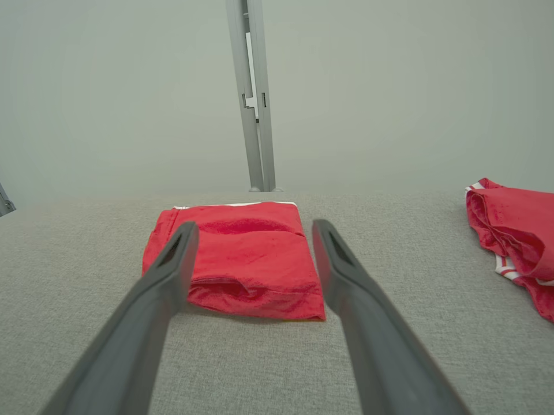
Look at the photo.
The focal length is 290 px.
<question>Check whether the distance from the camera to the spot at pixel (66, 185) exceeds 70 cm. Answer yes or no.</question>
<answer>yes</answer>
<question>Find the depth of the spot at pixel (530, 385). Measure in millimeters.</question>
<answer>Approximately 198 mm.</answer>
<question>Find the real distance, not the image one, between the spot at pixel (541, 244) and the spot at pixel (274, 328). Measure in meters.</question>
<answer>About 0.238 m apart.</answer>
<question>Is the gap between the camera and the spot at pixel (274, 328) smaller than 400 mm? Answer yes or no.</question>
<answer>yes</answer>
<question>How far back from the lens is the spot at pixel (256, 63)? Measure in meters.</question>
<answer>That's 0.689 m.</answer>
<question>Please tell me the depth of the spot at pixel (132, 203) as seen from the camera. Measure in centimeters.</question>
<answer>Looks like 50.1 cm.</answer>
